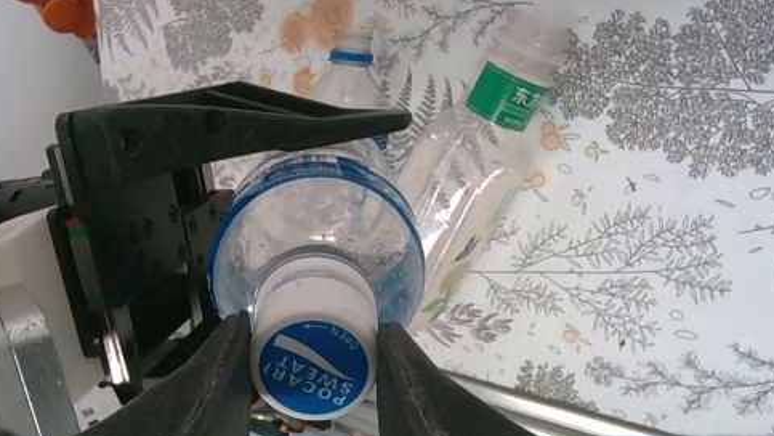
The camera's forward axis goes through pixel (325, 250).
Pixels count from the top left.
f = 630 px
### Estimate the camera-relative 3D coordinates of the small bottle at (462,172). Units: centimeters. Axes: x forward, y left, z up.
(41.3, -9.0, 5.1)

